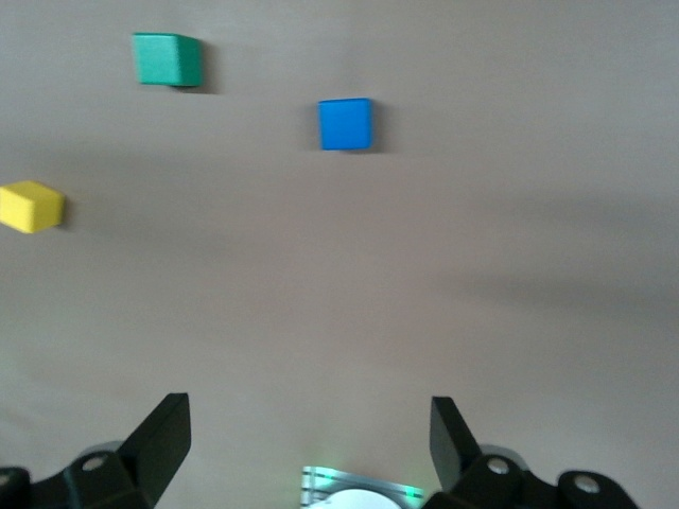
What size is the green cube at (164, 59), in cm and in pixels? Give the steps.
Actual span: about 6.7 cm
Edge pixels: (136, 59), (201, 59)
Apparent span = 201 - 136 = 65 px
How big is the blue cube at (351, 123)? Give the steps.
Actual span: about 5.5 cm
Edge pixels: (319, 125), (372, 123)
Apparent span = sqrt((372 - 319)^2 + (125 - 123)^2) = 53 px
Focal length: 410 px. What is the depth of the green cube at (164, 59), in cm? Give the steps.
Depth = focal length * actual span / apparent span = 410 * 6.7 / 65 = 42.3 cm
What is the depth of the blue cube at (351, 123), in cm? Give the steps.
Depth = focal length * actual span / apparent span = 410 * 5.5 / 53 = 42.5 cm
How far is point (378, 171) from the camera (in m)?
0.479
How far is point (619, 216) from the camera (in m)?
0.448
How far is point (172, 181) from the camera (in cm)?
53.1
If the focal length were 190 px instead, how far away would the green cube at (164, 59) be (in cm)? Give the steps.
Depth = focal length * actual span / apparent span = 190 * 6.7 / 65 = 19.6 cm
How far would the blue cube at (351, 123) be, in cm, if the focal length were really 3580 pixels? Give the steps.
Depth = focal length * actual span / apparent span = 3580 * 5.5 / 53 = 371.5 cm
